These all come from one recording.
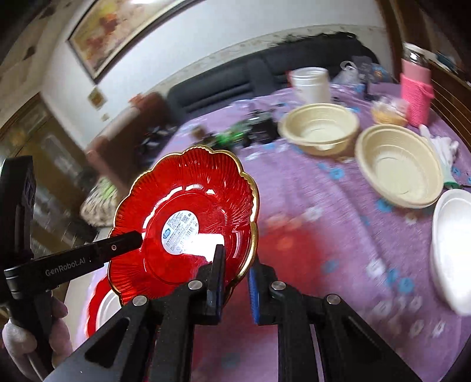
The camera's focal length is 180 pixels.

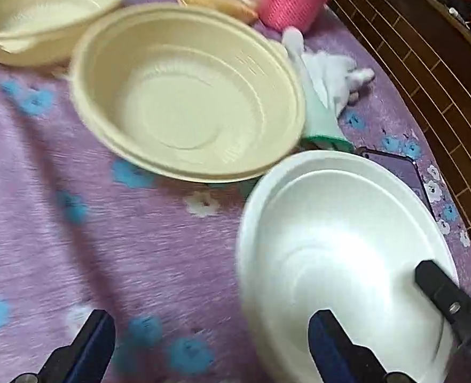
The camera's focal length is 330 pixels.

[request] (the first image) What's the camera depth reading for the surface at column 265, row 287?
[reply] 78 millimetres, roughly.
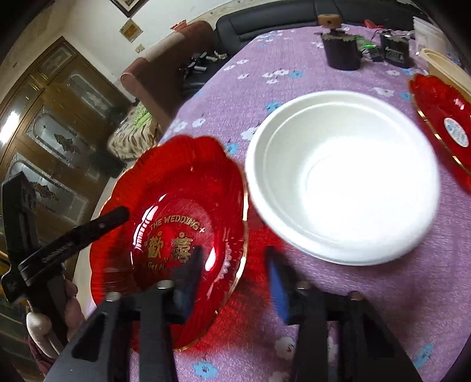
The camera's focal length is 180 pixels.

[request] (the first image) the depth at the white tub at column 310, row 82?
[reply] Maybe 289 millimetres.
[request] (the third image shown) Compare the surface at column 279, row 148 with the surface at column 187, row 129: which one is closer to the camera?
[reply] The surface at column 279, row 148 is closest.
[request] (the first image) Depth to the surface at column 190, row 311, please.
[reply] That's 62 millimetres.
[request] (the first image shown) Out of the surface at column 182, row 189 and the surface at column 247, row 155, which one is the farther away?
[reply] The surface at column 247, row 155 is deeper.
